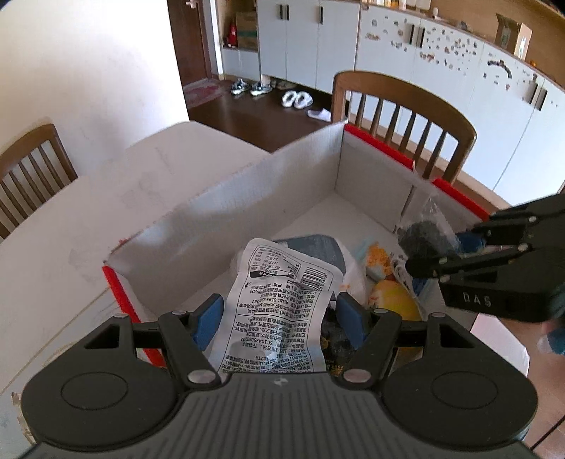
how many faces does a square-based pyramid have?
five
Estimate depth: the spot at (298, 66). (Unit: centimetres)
187.4 centimetres, roughly.
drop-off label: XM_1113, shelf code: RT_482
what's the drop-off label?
XM_1113
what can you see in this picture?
an open box with packets in it, a table, wooden chairs, white cabinets, shoes, black gripper parts
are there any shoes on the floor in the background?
yes, there are some shoes on the floor near the cabinets.
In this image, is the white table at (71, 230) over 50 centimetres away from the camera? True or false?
False.
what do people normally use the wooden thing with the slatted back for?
sitting on
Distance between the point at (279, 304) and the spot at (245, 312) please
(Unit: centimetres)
approx 2.0 centimetres
